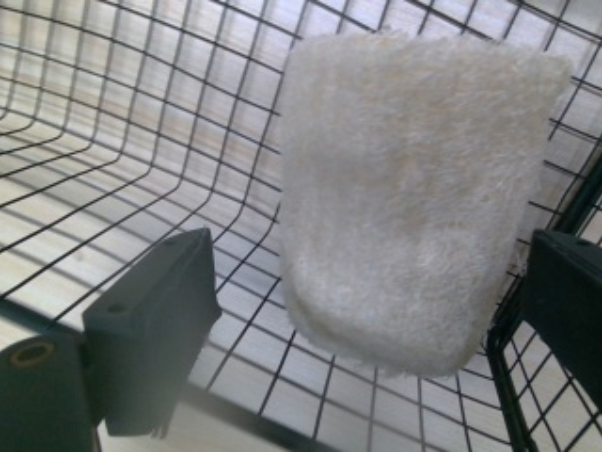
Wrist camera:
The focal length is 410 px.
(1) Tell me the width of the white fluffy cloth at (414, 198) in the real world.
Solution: about 5.7 cm
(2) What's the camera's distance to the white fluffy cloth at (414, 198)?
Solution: about 8.3 cm
